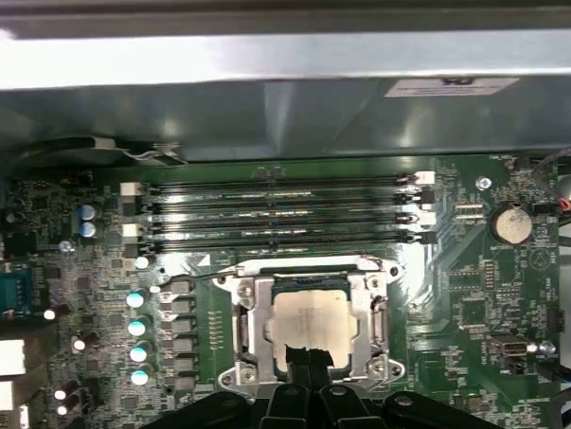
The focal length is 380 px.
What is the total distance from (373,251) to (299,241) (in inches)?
1.63

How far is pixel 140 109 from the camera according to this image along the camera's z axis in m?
0.126

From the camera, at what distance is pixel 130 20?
54 millimetres

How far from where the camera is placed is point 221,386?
207 millimetres

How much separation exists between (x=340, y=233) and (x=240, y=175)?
0.208 ft

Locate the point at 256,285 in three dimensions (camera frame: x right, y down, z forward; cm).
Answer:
(-1.6, 3.8, 20.0)

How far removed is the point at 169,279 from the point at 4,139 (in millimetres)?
102

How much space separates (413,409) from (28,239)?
0.201 meters

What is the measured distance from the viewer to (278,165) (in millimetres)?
206

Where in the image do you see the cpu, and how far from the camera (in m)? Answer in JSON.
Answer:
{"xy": [310, 316], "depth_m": 0.200}

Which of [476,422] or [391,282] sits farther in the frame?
[391,282]

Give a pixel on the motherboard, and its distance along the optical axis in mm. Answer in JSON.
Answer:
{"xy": [456, 303], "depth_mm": 212}

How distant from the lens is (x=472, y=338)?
21.2 centimetres

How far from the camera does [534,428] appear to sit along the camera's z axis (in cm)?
21.5

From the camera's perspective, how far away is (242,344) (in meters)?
0.203

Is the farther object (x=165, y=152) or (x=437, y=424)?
(x=165, y=152)

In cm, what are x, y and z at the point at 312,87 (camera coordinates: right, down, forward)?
(0.7, -3.3, 9.8)

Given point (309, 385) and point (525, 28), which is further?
point (309, 385)

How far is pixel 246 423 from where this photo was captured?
10.0cm

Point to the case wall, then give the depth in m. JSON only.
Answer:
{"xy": [268, 66], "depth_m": 0.056}
